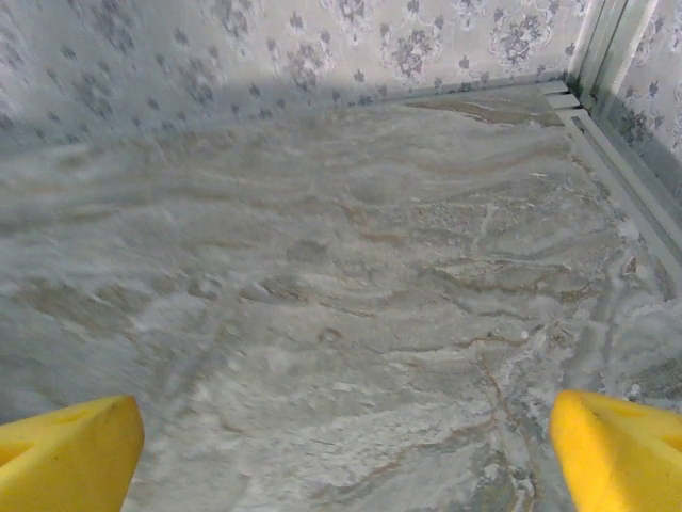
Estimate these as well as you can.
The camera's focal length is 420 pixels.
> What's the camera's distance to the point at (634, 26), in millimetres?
approx. 402 millimetres
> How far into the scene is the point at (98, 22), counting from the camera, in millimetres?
approx. 396 millimetres
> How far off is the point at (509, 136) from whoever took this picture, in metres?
approx. 0.390 metres
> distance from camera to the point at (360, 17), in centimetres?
approx. 41.1 centimetres
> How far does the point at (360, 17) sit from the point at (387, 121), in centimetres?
approx. 10.4 centimetres
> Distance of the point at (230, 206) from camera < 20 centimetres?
no
